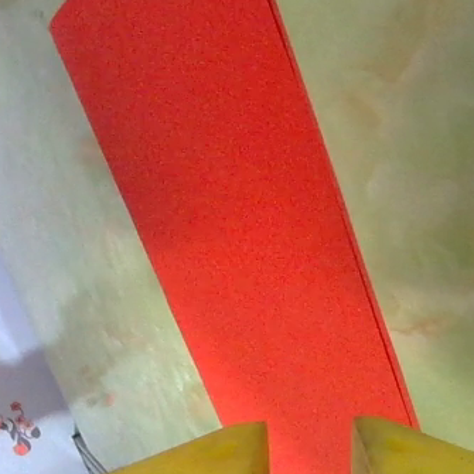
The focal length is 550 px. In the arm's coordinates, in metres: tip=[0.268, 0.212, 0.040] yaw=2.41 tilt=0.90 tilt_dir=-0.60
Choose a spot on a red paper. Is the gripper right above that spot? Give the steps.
Red paper: pixel (171, 41)
Going straight down, the gripper lands at: (422, 366)
Offset right in the image ≈ -0.082 m
Offset up in the image ≈ 0.050 m
Image right, in the arm's axes = (cos(yaw), sin(yaw)) = (cos(2.41), sin(2.41)) = (-0.744, 0.668)
Image up, in the arm's axes = (-sin(yaw), cos(yaw)) = (-0.668, -0.744)
Move = offset right × image right + offset up × image up = -0.082 × (-0.744, 0.668) + 0.050 × (-0.668, -0.744) = (0.028, -0.092) m
Target = tip + move = (0.268, 0.212) + (0.028, -0.092) = (0.296, 0.120) m
Length of the move = √(0.028² + (-0.092)²) = 0.096 m
Lined up (within 0.02 m)? 0.096 ≥ 0.02, so no
